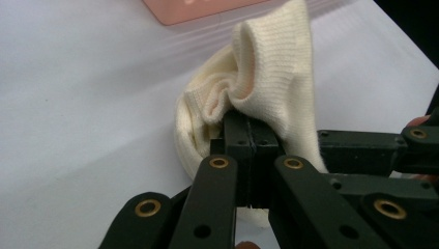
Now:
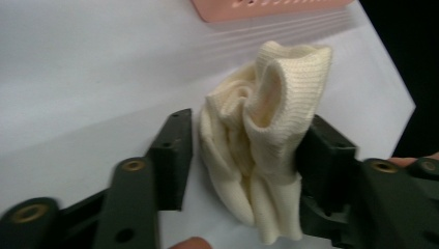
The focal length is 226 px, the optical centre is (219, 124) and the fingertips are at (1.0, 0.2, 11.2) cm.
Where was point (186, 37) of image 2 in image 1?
[145, 43]
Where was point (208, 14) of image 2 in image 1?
[164, 16]
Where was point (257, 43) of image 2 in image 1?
[229, 36]
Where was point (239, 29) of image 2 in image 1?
[206, 26]
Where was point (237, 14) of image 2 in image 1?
[199, 11]
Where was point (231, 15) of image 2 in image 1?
[190, 12]
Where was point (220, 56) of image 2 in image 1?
[185, 56]
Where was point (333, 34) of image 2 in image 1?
[323, 14]
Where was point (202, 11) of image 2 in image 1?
[158, 15]
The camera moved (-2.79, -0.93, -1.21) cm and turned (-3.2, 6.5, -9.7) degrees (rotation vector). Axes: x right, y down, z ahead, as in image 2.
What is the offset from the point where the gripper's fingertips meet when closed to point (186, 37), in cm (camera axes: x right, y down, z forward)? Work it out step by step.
Same point in image 1: (145, 43)
Lens distortion: small
Corrected for the turn = (145, 43) rotated by (3.2, -6.5, 9.7) degrees = (130, 10)
Parallax in x = 130 − 186 = -56 px
Pixels from centre = 130 − 219 = -89 px
Depth = (focal length × move right − pixels from centre × move ahead) / parallax = (226 × (-2.79) − (-89) × (-1.21)) / (-56) = (-630.54 − 107.69) / (-56) = -738.23 / (-56) = 13.2 cm
Right of the camera = (x − centre x) × depth / focal length = (186 − 219) × 13.2 / 226 = -1.9 cm
Down from the camera = (y − centre y) × depth / focal length = (37 − 124) × 13.2 / 226 = -5.1 cm
From the fingertips = (right, down, depth) − fingertips = (-1.9, -5.1, 13.2) − (1.0, 0.2, 11.2) = (-2.9, -5.3, 2.0) cm
Between the fingers? no
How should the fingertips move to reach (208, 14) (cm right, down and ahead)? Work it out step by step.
Same point in image 1: (164, 16)
Lens distortion: small
Corrected for the turn = (164, 16) rotated by (3.2, -6.5, 9.7) degrees = (156, -14)
Parallax in x = 156 − 208 = -52 px
Pixels from centre = 156 − 219 = -63 px
Depth = (focal length × move right − pixels from centre × move ahead) / parallax = (226 × (-2.79) − (-63) × (-1.21)) / (-52) = (-630.54 − 76.23) / (-52) = -706.77 / (-52) = 13.6 cm
Right of the camera = (x − centre x) × depth / focal length = (208 − 219) × 13.6 / 226 = -0.7 cm
Down from the camera = (y − centre y) × depth / focal length = (14 − 124) × 13.6 / 226 = -6.6 cm
From the fingertips = (right, down, depth) − fingertips = (-0.7, -6.6, 13.6) − (1.0, 0.2, 11.2) = (-1.7, -6.8, 2.4) cm
Between the fingers? no
